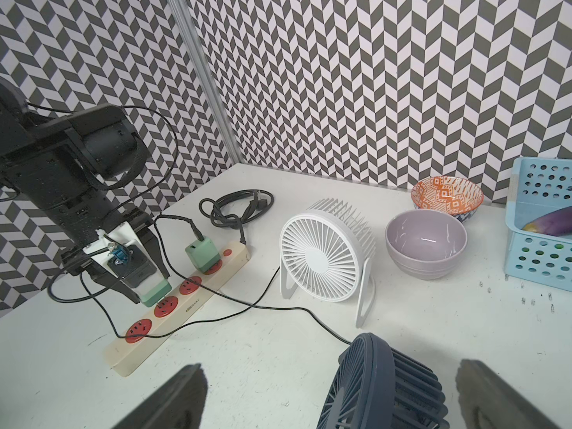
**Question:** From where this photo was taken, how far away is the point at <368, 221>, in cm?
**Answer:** 51.0

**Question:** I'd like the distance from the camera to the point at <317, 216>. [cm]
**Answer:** 31.3

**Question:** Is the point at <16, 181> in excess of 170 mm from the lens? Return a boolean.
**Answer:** True

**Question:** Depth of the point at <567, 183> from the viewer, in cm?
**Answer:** 37.6

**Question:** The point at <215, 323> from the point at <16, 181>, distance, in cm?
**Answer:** 27.2

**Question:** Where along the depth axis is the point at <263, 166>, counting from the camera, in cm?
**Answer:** 85.1

